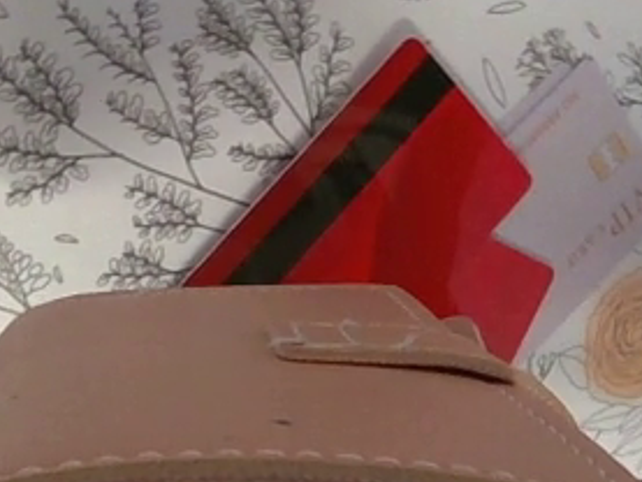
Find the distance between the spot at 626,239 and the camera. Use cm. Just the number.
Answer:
28.5
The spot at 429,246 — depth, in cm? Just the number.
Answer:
25.2
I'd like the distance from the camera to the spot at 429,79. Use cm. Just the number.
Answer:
23.9
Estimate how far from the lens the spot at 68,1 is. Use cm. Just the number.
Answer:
20.1
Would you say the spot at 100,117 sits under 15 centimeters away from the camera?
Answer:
No
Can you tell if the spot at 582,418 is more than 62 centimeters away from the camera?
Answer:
No
